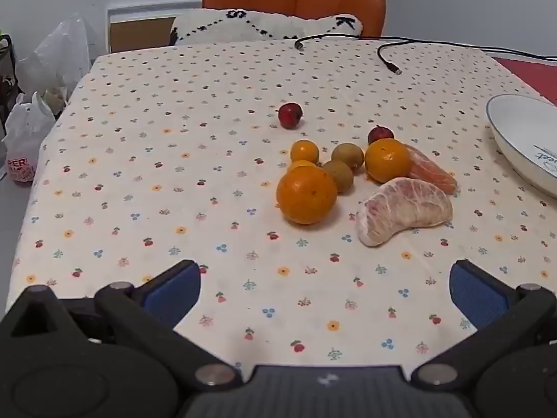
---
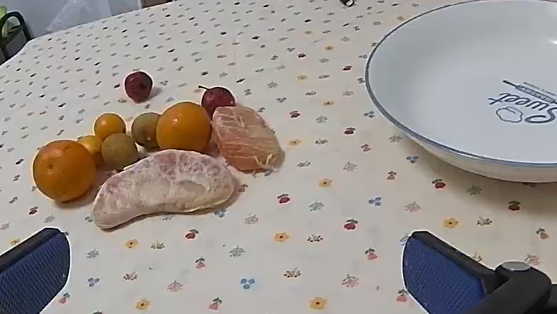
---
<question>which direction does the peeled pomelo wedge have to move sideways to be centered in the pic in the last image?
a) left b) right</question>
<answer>b) right</answer>
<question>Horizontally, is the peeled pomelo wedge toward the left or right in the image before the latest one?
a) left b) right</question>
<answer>b) right</answer>
